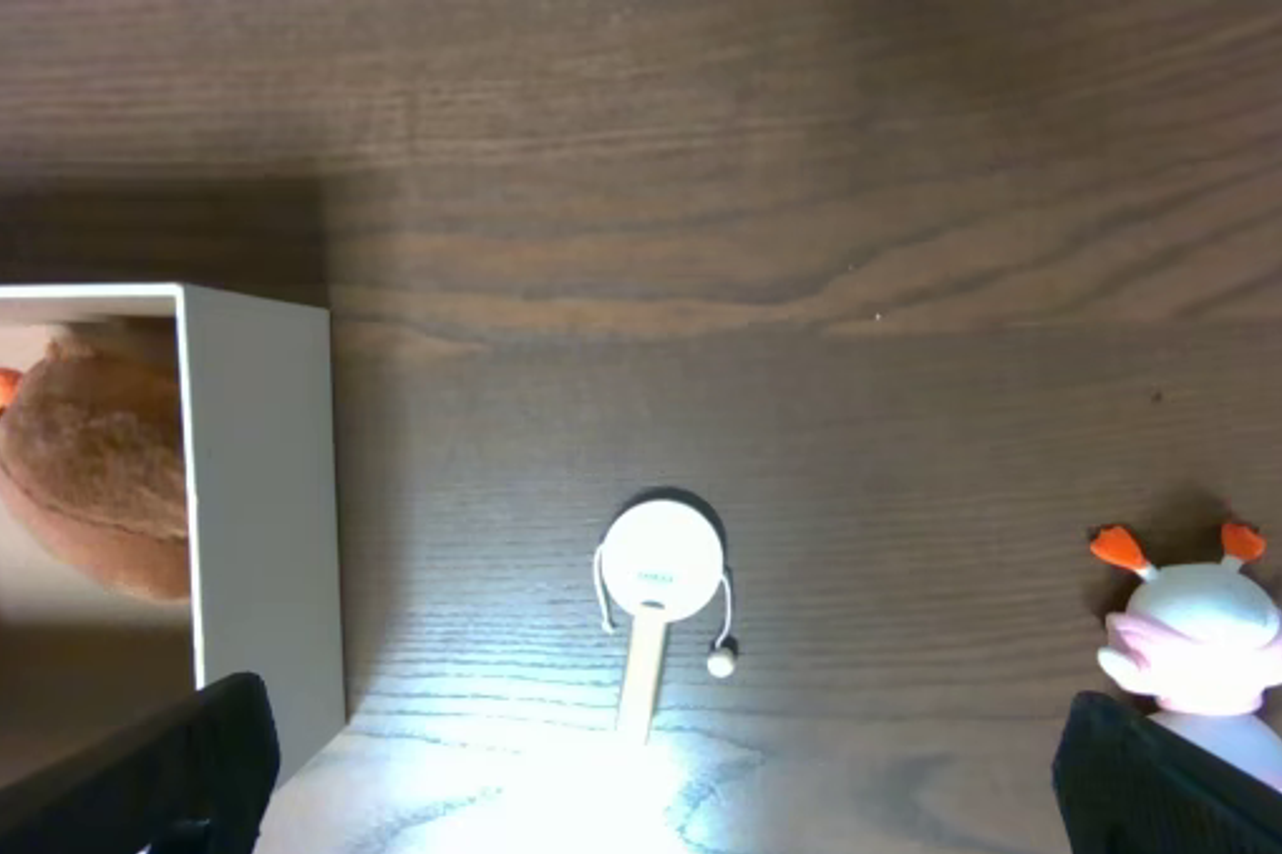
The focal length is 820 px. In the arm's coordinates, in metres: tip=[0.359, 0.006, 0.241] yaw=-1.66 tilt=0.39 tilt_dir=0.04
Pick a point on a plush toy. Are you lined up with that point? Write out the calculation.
Plush toy: pixel (1207, 646)
Spot straight below the gripper: (696, 511)
Error right in the picture ≈ 0.188 m
Error up in the picture ≈ -0.043 m
Picture right, in the arm's axes = (cos(yaw), sin(yaw)) = (cos(-1.66), sin(-1.66)) = (-0.089, -0.996)
Picture up, in the arm's axes = (-sin(yaw), cos(yaw)) = (0.996, -0.089)
Move = error right × picture right + error up × picture up = 0.188 × (-0.089, -0.996) + (-0.043) × (0.996, -0.089) = (-0.060, -0.183) m
New position = tip + move = (0.359, 0.006) + (-0.060, -0.183) = (0.299, -0.177) m
Length of the move = √((-0.060)² + (-0.183)²) = 0.193 m
Lined up (within 0.02 m)? 0.193 ≥ 0.02, so no
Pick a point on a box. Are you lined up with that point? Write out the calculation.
Box: pixel (21, 658)
Spot straight below the gripper: (696, 511)
Error right in the picture ≈ -0.307 m
Error up in the picture ≈ -0.072 m
Picture right, in the arm's axes = (cos(yaw), sin(yaw)) = (cos(-1.66), sin(-1.66)) = (-0.089, -0.996)
Picture up, in the arm's axes = (-sin(yaw), cos(yaw)) = (0.996, -0.089)
Move = error right × picture right + error up × picture up = -0.307 × (-0.089, -0.996) + (-0.072) × (0.996, -0.089) = (-0.044, 0.312) m
New position = tip + move = (0.359, 0.006) + (-0.044, 0.312) = (0.315, 0.318) m
Length of the move = √((-0.044)² + 0.312²) = 0.315 m
Lined up (within 0.02 m)? 0.315 ≥ 0.02, so no
